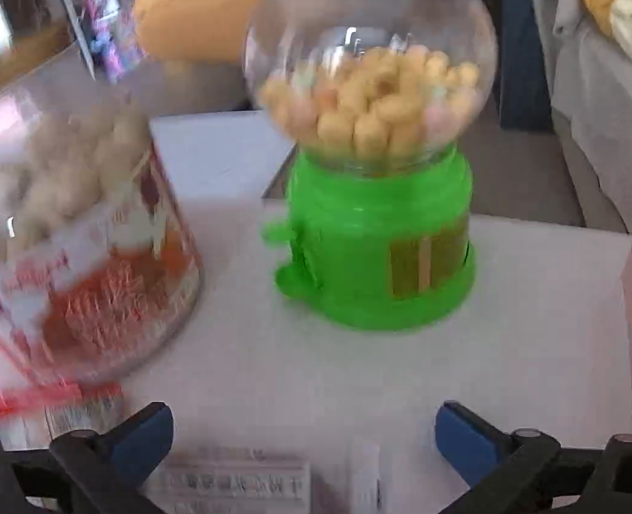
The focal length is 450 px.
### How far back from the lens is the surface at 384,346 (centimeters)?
It's 17.7 cm away.

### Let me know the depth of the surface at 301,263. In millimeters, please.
Around 191 mm.

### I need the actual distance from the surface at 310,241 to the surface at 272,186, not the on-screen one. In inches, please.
The distance is about 13.4 in.

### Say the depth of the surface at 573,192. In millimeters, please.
1070 mm.

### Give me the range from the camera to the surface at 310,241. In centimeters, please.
Its depth is about 17.7 cm.

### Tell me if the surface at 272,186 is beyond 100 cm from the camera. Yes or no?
No.

